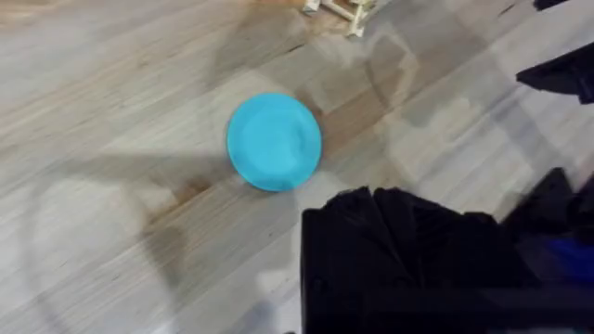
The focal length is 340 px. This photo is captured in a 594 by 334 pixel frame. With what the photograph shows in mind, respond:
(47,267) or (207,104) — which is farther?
(207,104)

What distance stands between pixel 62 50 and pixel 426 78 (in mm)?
451

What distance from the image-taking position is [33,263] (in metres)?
0.304

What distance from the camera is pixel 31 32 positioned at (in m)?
0.321

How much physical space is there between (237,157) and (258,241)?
0.323ft

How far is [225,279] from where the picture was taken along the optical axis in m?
0.366

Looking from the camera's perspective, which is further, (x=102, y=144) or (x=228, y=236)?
(x=228, y=236)

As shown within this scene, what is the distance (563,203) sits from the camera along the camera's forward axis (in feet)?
1.822

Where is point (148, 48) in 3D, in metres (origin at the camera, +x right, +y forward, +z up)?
(-0.154, 0.358, 0.129)

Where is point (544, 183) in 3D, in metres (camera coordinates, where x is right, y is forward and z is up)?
(0.421, 0.568, -0.022)

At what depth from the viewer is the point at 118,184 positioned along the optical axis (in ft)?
1.101

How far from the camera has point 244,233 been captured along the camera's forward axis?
0.378 m

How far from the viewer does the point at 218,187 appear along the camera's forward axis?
0.372 meters

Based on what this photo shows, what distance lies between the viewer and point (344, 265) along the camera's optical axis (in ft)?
0.439

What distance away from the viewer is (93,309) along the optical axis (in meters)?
0.318

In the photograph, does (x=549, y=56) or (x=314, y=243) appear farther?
(x=549, y=56)

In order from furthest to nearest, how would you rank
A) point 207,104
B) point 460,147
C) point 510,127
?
1. point 510,127
2. point 460,147
3. point 207,104

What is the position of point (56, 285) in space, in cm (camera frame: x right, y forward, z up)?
(-21.8, 30.9, -10.5)

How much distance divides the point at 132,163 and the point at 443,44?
0.463 meters

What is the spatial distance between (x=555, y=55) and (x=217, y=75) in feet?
2.009

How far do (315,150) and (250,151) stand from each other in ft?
0.264

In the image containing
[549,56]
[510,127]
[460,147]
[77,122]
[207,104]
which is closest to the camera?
[77,122]

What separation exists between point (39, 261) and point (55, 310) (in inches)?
1.85
